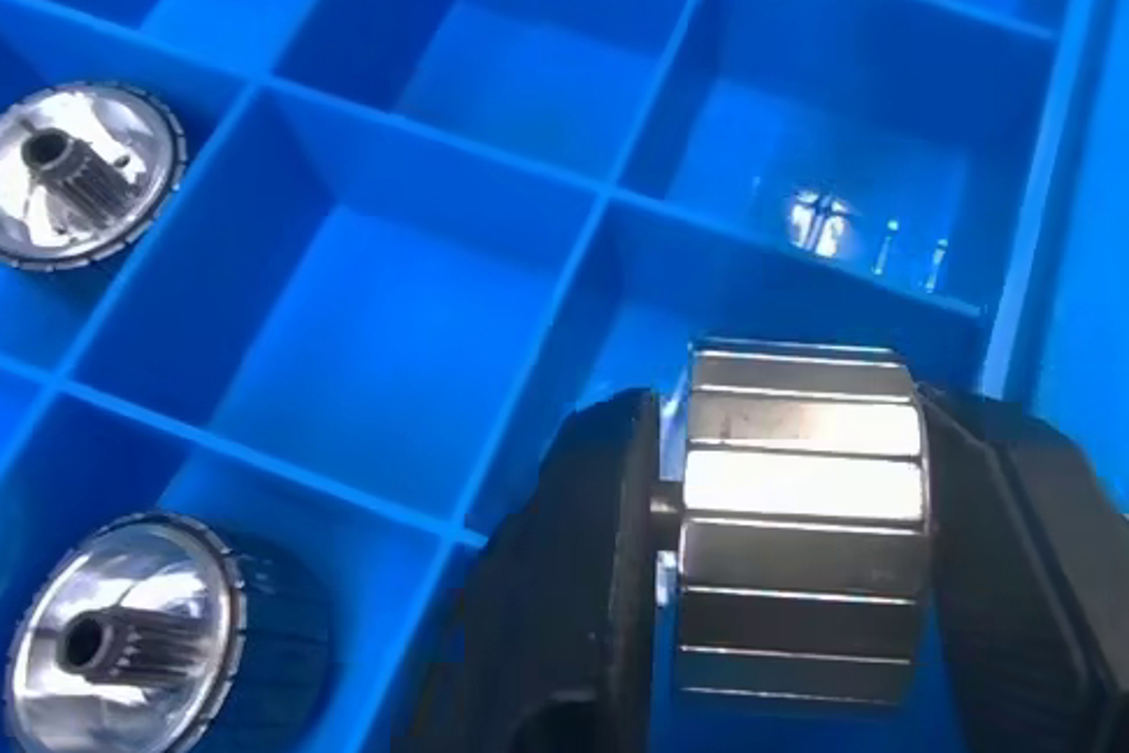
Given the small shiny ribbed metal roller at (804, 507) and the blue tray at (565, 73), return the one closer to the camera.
Of the small shiny ribbed metal roller at (804, 507) and the blue tray at (565, 73), nearest the camera position is the small shiny ribbed metal roller.

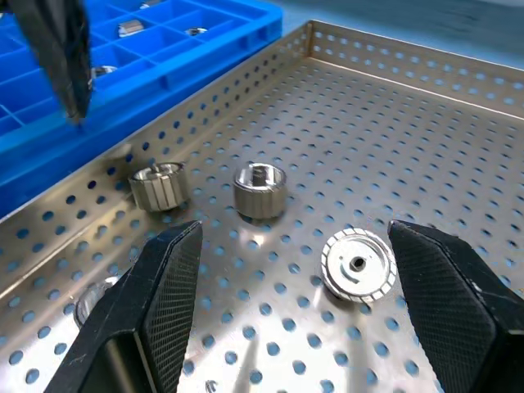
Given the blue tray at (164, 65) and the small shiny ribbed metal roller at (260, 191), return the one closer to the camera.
Of the blue tray at (164, 65) and the small shiny ribbed metal roller at (260, 191), nearest the camera position is the small shiny ribbed metal roller.

